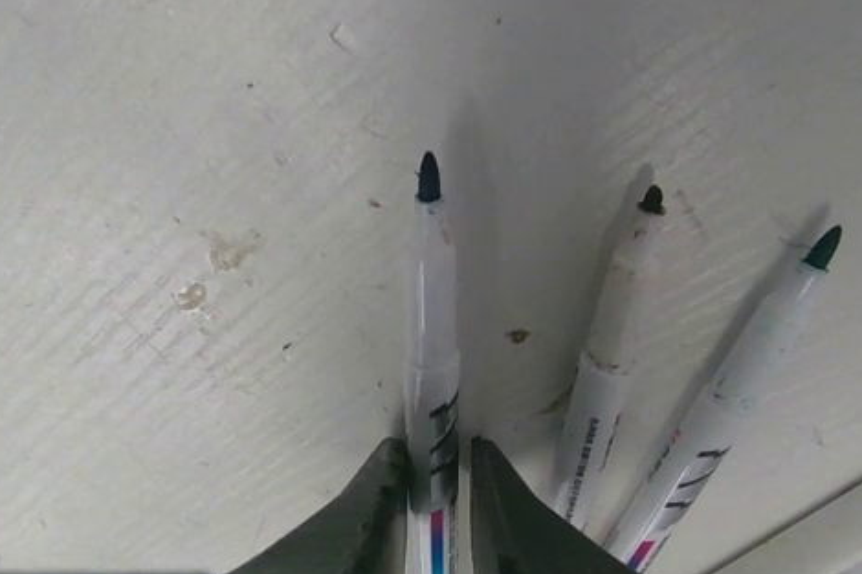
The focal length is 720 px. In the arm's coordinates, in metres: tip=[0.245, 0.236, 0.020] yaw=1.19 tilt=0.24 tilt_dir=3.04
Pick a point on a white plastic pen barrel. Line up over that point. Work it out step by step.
White plastic pen barrel: pixel (430, 353)
Where the gripper would land: (440, 452)
Gap right in the picture ≈ -0.001 m
Gap up in the picture ≈ 0.030 m
Picture right, in the arm's axes = (cos(yaw), sin(yaw)) = (cos(1.19), sin(1.19)) = (0.372, 0.928)
Picture up, in the arm's axes = (-sin(yaw), cos(yaw)) = (-0.928, 0.372)
Move = gap right × picture right + gap up × picture up = -0.001 × (0.372, 0.928) + 0.030 × (-0.928, 0.372) = (-0.028, 0.010) m
Target = tip + move = (0.245, 0.236) + (-0.028, 0.010) = (0.217, 0.246) m
Length of the move = √((-0.028)² + 0.010²) = 0.030 m
Already lined up (within 0.02 m)? 0.030 ≥ 0.02, so no
